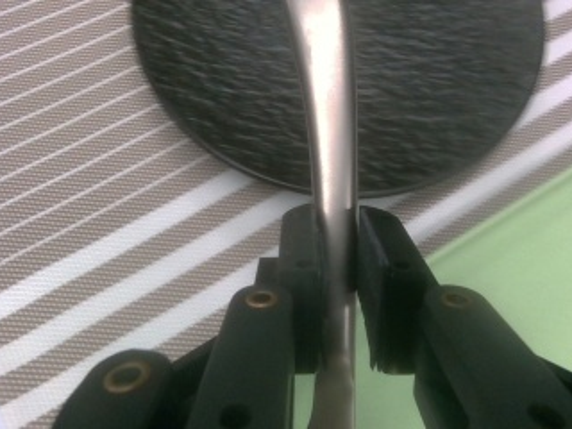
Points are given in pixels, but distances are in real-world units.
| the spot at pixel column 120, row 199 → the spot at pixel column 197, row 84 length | 6.5 cm. |
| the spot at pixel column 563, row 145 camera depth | 19.9 cm. |
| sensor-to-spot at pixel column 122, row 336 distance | 17.2 cm. |
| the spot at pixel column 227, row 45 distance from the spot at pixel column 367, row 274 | 15.5 cm. |
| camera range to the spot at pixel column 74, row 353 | 17.0 cm. |
